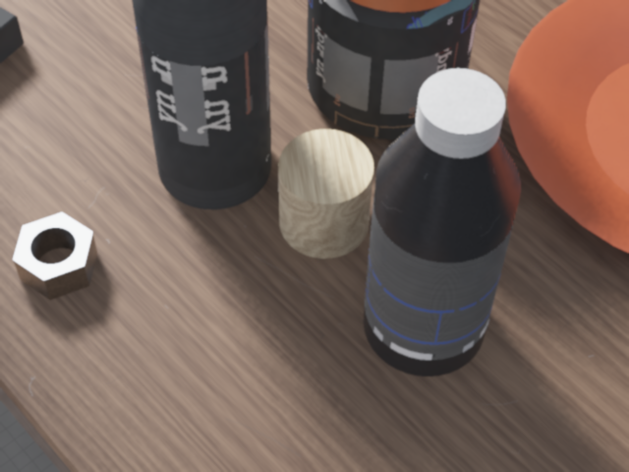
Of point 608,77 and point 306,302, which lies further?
point 608,77

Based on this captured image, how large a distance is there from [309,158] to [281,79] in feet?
0.319

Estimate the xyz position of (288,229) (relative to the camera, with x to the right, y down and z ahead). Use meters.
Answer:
(-0.012, -0.003, 0.547)

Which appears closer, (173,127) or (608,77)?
(173,127)

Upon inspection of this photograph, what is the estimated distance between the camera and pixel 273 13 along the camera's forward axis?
644 millimetres

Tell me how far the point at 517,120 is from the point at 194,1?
18.6 cm

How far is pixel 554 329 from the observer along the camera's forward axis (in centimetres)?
53.2

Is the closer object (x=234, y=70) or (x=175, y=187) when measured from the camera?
(x=234, y=70)

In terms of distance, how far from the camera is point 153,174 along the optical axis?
0.579 metres

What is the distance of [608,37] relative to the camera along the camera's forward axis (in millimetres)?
622

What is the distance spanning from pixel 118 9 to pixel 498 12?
20.6cm

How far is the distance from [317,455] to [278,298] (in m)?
0.079

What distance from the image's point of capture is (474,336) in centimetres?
50.2

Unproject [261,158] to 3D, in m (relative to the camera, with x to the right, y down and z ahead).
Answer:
(-0.025, -0.036, 0.558)

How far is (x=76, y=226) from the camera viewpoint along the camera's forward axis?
0.540m

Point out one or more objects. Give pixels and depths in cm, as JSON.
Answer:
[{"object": "nut", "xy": [50, 240], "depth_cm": 54.7}]

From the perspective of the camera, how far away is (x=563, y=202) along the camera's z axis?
548mm

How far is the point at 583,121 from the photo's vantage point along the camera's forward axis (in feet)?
1.956
